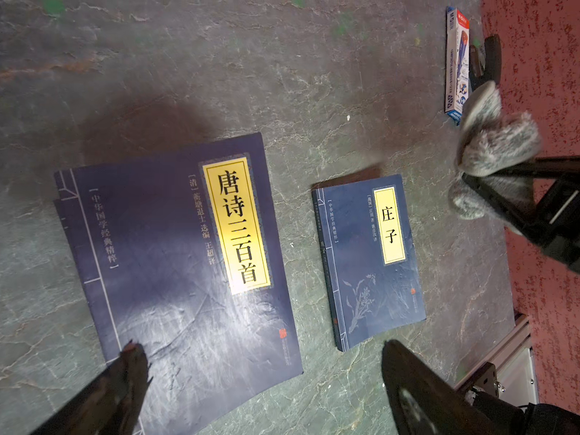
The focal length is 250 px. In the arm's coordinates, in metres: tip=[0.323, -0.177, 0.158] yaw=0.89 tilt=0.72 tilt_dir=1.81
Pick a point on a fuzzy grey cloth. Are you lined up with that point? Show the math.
Fuzzy grey cloth: pixel (492, 146)
Spot straight below the gripper: (204, 301)
Error right in the picture ≈ 0.224 m
Error up in the picture ≈ 0.116 m
Picture right, in the arm's axes = (cos(yaw), sin(yaw)) = (cos(0.89), sin(0.89)) = (0.629, 0.777)
Picture up, in the arm's axes = (-sin(yaw), cos(yaw)) = (-0.777, 0.629)
Move = error right × picture right + error up × picture up = 0.224 × (0.629, 0.777) + 0.116 × (-0.777, 0.629) = (0.051, 0.247) m
Goal = tip + move = (0.323, -0.177) + (0.051, 0.247) = (0.374, 0.070) m
Distance to move = √(0.051² + 0.247²) = 0.252 m
Lined up (within 0.02 m)? 0.252 ≥ 0.02, so no
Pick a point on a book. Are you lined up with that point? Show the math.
Book: pixel (371, 259)
Spot straight below the gripper: (204, 301)
Error right in the picture ≈ 0.228 m
Error up in the picture ≈ 0.016 m
Picture right, in the arm's axes = (cos(yaw), sin(yaw)) = (cos(0.89), sin(0.89)) = (0.629, 0.777)
Picture up, in the arm's axes = (-sin(yaw), cos(yaw)) = (-0.777, 0.629)
Move = error right × picture right + error up × picture up = 0.228 × (0.629, 0.777) + 0.016 × (-0.777, 0.629) = (0.131, 0.187) m
Goal = tip + move = (0.323, -0.177) + (0.131, 0.187) = (0.454, 0.010) m
Distance to move = √(0.131² + 0.187²) = 0.228 m
Lined up (within 0.02 m)? 0.228 ≥ 0.02, so no
